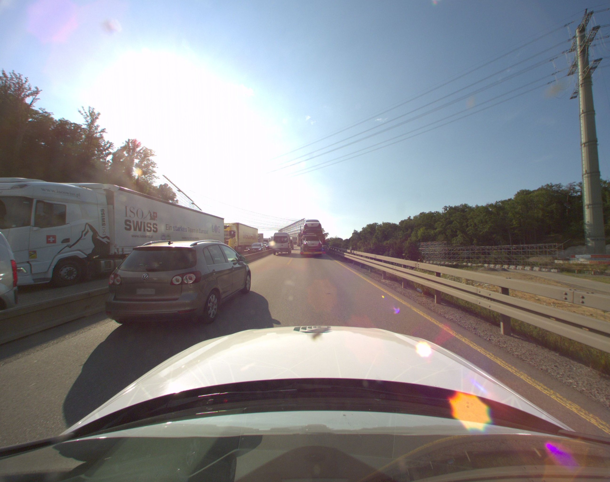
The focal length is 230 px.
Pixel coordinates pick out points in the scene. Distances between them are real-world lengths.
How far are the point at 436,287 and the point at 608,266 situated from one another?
383 feet

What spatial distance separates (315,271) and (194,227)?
10.7 m

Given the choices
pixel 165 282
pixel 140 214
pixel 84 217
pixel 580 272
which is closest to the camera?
pixel 165 282

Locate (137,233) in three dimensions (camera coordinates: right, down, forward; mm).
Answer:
(-8526, -320, 11330)

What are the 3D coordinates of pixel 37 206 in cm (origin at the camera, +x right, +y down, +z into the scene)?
(-863, -104, 724)

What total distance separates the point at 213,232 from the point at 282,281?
47.2 ft

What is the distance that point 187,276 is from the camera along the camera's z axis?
3.81 meters

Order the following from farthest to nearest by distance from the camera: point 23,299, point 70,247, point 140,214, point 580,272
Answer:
point 580,272
point 140,214
point 70,247
point 23,299

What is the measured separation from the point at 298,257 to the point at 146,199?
44.1 ft

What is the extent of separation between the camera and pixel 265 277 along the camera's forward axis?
9.85 meters

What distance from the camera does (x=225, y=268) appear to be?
5.08 meters

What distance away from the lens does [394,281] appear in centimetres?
908

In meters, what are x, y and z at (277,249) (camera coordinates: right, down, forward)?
(-3.64, 1.05, 25.78)

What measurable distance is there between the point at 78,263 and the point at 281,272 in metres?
7.85

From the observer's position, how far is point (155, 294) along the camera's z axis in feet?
11.7

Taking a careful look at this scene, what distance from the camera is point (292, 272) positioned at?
454 inches

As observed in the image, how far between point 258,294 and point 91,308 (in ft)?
12.0

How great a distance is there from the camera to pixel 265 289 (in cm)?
735

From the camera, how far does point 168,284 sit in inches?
141

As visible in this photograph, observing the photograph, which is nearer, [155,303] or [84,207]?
[155,303]

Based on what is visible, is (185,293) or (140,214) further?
(140,214)

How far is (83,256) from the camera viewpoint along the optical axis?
8596 millimetres
